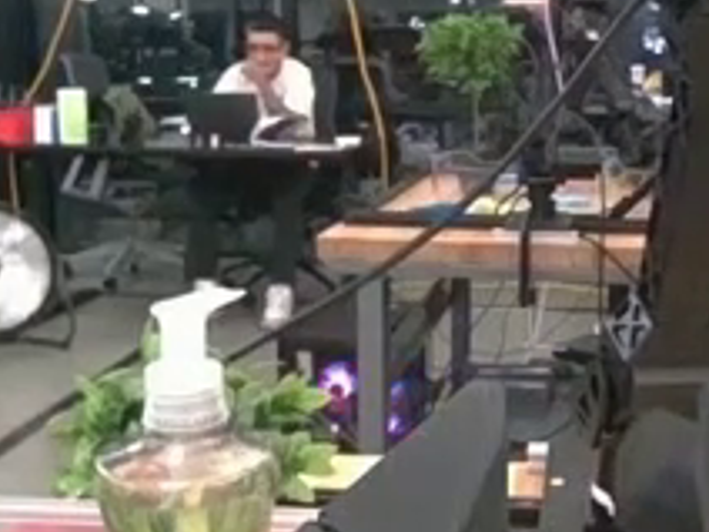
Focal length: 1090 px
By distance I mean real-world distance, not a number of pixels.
1. I'm wondering how far pixel (503, 232) is from pixel (693, 222).
Roughly 1.47 m
2. Checking: how far is pixel (202, 35) from pixel (336, 182)?
Roughly 1.11 m
3. Give me the range from the camera to pixel (336, 182).
Roughly 4.30 m
4. At what distance from the camera does pixel (693, 222) appear?
Roughly 0.60 m
